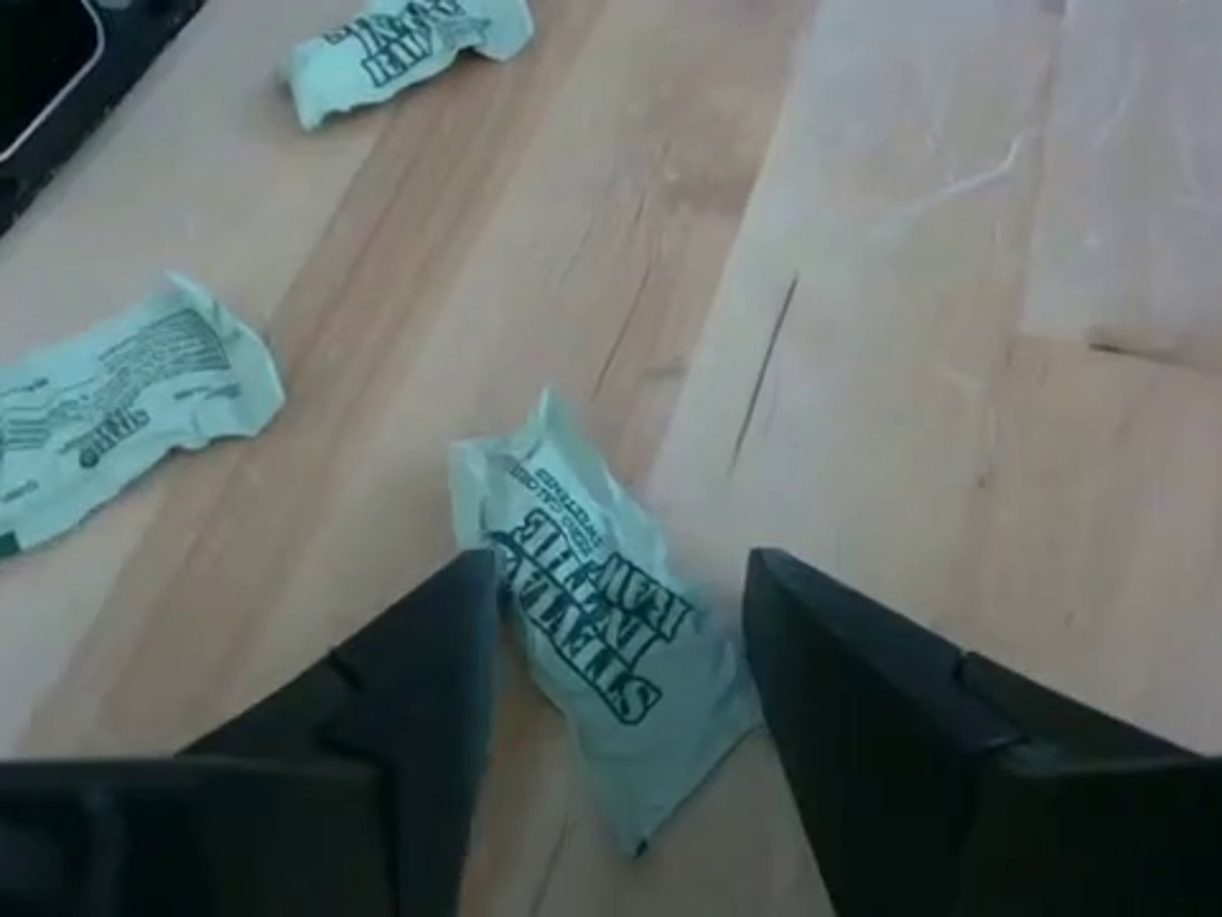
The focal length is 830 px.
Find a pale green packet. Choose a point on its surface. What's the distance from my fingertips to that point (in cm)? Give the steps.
Where the fingertips would meet: at (643, 595), depth ≈ 10.9 cm
Pale green packet: at (637, 666), depth ≈ 10.4 cm
Forward = object depth − fingertip depth = 10.4 − 10.9 = -0.5 cm
Right of the fingertips ≈ -0.1 cm
Down from the fingertips ≈ 0.8 cm
Straight-line distance = √(forward² + right² + down²) = √((-0.5)² + (-0.1)² + 0.8²) = 0.9 cm
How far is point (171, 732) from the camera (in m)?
0.111
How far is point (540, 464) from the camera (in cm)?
11.8
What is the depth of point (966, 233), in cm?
13.6
